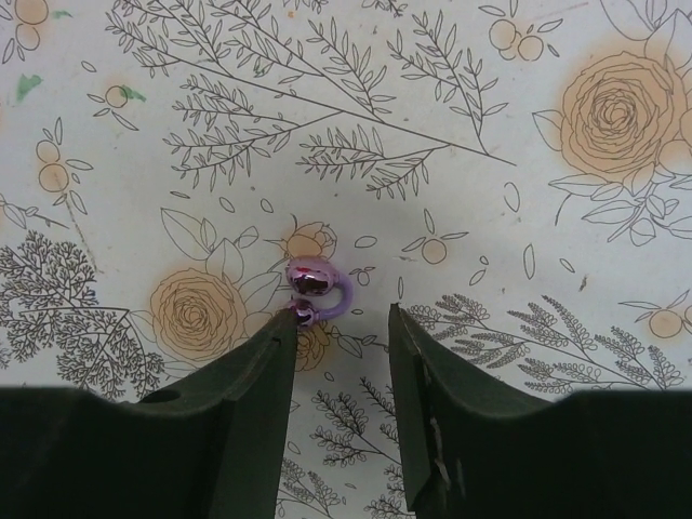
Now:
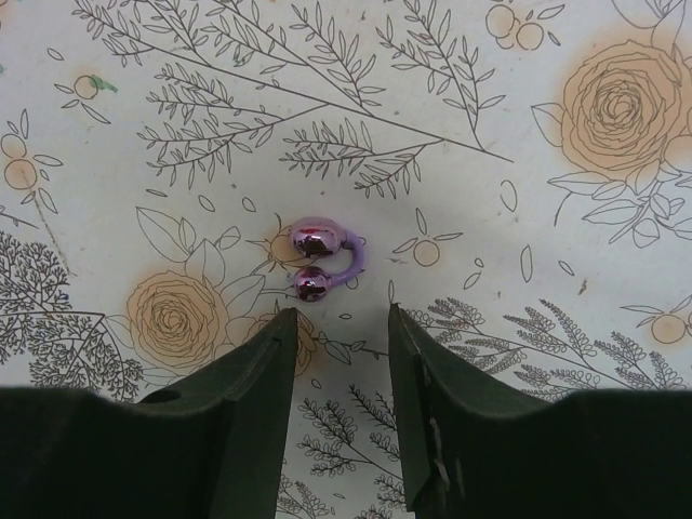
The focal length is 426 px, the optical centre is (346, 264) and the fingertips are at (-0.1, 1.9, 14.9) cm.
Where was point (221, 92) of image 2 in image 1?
[241, 101]
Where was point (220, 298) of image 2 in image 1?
[238, 295]
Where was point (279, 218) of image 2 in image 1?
[295, 219]
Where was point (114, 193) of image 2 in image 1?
[140, 194]
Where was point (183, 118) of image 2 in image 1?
[206, 125]
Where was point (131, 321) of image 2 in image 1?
[154, 316]
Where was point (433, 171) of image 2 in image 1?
[440, 174]
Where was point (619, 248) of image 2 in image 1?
[617, 246]
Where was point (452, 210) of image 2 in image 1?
[458, 210]
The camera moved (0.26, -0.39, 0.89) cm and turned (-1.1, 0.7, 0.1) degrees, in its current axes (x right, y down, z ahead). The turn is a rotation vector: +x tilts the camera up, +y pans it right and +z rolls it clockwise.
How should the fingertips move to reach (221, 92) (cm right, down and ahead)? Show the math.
Same point in image 1: (241, 101)
Lens distortion: small, but the shift is too small to rely on once the turn is undone
Estimated depth ≈ 14.4 cm
Right of the camera = (x − centre x) × depth ÷ focal length = (221 − 346) × 14.4 ÷ 426 = -4.2 cm
Down from the camera = (y − centre y) × depth ÷ focal length = (92 − 264) × 14.4 ÷ 426 = -5.8 cm
Offset = (right, down, depth) − fingertips = (-4.2, -5.8, 14.4) − (-0.1, 1.9, 14.9) = (-4.1, -7.7, -0.5) cm
Between the fingers? no
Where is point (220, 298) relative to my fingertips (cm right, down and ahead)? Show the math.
Same point in image 1: (238, 295)
Lens distortion: small
Corrected for the turn = (238, 295) rotated by (1.1, -0.7, -0.1) degrees = (233, 287)
Disparity in x = 233 − 220 = 13 px
Pixels from centre = 233 − 346 = -113 px
Depth = (focal length × move right − pixels from centre × move ahead) ÷ disparity = (426 × 0.26 − (-113) × 0.89) ÷ 13 = (110.76 − (-100.57)) ÷ 13 = 211.33 ÷ 13 = 16.3 cm
Right of the camera = (x − centre x) × depth ÷ focal length = (220 − 346) × 16.3 ÷ 426 = -4.8 cm
Down from the camera = (y − centre y) × depth ÷ focal length = (298 − 264) × 16.3 ÷ 426 = 1.3 cm
Offset = (right, down, depth) − fingertips = (-4.8, 1.3, 16.3) − (-0.1, 1.9, 14.9) = (-4.7, -0.6, 1.4) cm
Between the fingers? maybe
